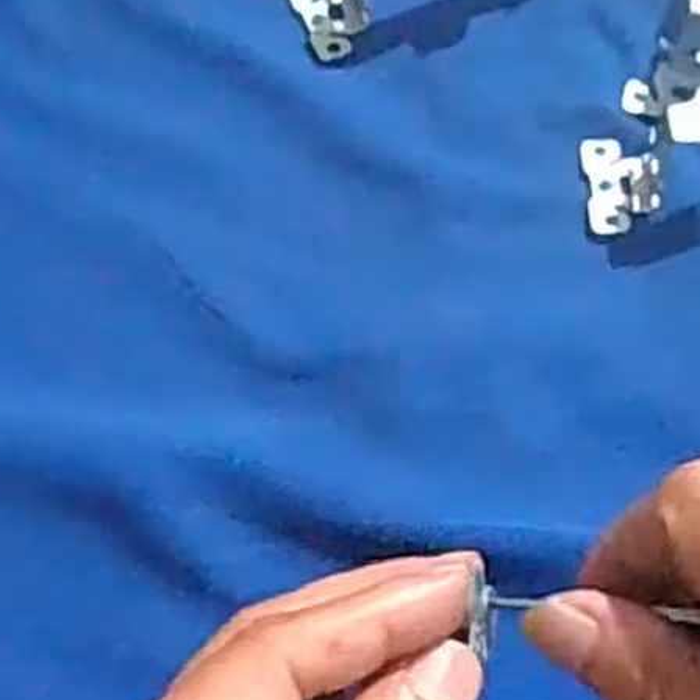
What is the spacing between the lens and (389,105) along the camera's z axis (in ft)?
1.259

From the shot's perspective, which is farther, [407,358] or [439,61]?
[439,61]

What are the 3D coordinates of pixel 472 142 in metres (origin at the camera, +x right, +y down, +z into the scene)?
(0.037, -0.062, 0.377)

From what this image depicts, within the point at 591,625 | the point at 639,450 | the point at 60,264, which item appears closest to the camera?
the point at 591,625

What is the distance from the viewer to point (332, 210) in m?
0.365

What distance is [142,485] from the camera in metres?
0.326

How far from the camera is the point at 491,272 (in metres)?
0.353

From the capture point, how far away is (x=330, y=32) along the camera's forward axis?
0.396 meters

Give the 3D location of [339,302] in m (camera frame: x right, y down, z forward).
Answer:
(-0.003, -0.013, 0.349)

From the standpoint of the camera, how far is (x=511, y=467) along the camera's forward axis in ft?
1.066

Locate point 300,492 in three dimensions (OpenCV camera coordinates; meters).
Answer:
(-0.013, 0.037, 0.324)

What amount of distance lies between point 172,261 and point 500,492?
11.4cm

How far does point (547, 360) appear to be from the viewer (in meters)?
0.339

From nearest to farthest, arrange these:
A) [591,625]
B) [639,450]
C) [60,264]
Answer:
[591,625]
[639,450]
[60,264]

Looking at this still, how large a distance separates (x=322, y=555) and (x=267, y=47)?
0.166 m

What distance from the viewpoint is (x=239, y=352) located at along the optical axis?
34.2 cm

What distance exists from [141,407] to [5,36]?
137 mm

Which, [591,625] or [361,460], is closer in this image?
[591,625]

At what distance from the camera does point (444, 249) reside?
0.357 metres

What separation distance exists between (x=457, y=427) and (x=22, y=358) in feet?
0.393

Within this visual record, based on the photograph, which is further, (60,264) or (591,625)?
(60,264)

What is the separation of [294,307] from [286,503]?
58mm

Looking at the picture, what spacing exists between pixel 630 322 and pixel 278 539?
114 mm
